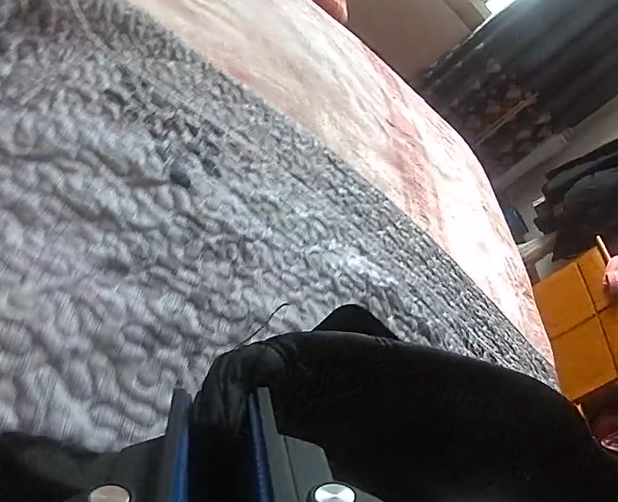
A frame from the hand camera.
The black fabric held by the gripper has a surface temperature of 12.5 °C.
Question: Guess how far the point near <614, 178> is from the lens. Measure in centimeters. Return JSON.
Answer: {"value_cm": 246.3}

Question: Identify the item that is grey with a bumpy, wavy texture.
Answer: A bed cover

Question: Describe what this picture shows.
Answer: A gripper holds a piece of black fabric over a bed with a grey textured cover and pinkish bedding, with dark curtains and an orange-yellow piece of furniture in the background.

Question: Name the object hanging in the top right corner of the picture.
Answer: A dark patterned curtain

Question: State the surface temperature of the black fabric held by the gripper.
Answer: The black fabric's surface temperature is 12.5 °C.

